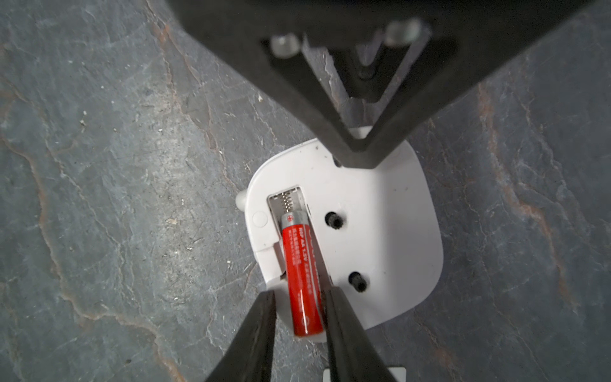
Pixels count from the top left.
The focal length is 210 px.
Quick one: in the hand's frame, is the battery up or down from the tool line, and how far? I need it in cm.
Answer:
up by 1.1 centimetres
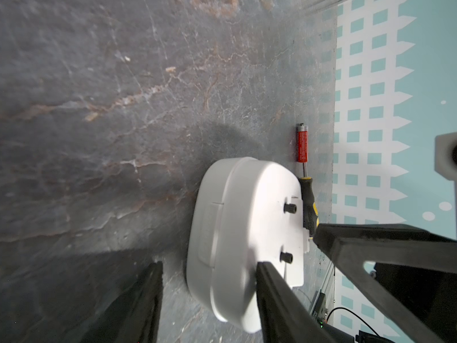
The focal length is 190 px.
Quick one: in the hand's frame, is the red battery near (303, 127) up or down from the tool line, and how far? I need it in cm.
Answer:
up by 1.3 centimetres
